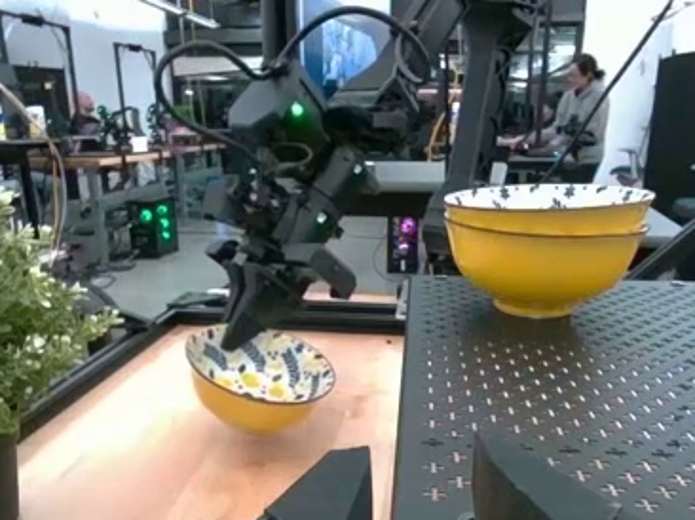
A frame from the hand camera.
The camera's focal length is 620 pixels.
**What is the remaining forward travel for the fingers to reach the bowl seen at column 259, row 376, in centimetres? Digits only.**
39.7

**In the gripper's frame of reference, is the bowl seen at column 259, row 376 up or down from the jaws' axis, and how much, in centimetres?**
down by 15.0

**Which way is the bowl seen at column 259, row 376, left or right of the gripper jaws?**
left

